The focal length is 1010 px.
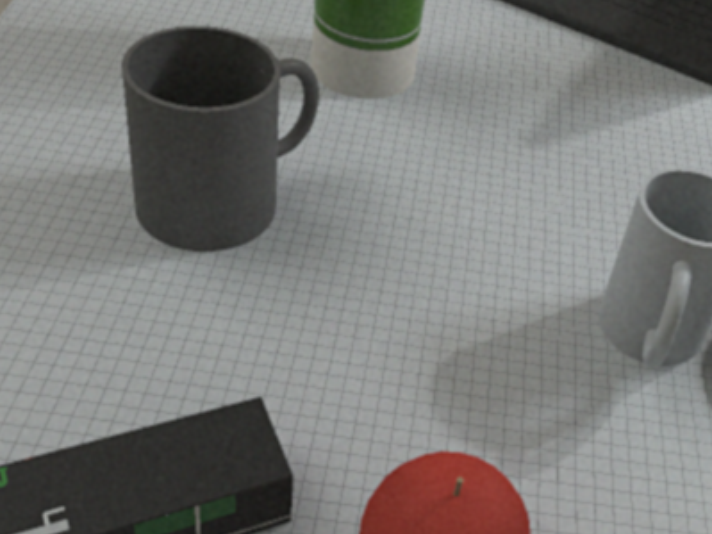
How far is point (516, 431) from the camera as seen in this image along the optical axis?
0.53 m

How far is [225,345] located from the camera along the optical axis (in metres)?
0.56

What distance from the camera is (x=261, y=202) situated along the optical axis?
23.66 inches

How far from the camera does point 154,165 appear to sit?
0.57m

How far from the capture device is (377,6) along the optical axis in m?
0.68

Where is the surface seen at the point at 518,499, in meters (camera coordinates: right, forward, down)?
(0.069, 0.429, 0.099)

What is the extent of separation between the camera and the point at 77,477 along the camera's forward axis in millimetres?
449

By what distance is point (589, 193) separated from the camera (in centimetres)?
67.1

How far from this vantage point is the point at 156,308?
0.57 meters

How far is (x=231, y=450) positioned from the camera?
46.2 centimetres
